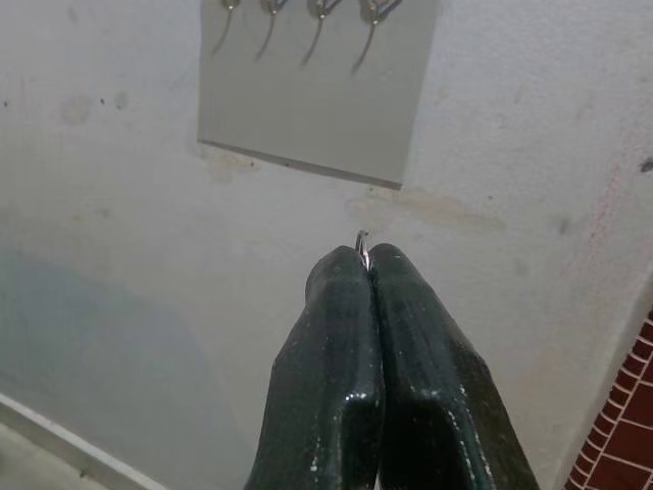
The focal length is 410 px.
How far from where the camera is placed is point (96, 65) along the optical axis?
588 mm

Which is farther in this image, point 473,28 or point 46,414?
point 46,414

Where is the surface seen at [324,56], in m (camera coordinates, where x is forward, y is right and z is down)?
(0.443, -0.002, -0.197)

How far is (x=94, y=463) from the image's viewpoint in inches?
37.11

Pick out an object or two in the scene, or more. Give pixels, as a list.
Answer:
- key ring [361, 241]

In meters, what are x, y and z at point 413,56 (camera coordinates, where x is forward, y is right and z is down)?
(0.411, 0.087, -0.183)

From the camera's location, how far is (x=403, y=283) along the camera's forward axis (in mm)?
75

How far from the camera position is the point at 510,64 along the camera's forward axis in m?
0.384

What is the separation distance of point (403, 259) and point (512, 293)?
1.341ft

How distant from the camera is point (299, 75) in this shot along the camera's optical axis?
0.461 meters

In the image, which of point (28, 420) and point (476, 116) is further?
point (28, 420)

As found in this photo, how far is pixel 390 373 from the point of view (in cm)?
6.1

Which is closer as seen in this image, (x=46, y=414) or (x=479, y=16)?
(x=479, y=16)

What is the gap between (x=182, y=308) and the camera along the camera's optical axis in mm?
673

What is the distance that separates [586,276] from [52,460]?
3.782ft

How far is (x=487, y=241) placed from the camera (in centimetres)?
44.1

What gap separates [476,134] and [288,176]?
222 millimetres

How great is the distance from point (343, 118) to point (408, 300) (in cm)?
41.4
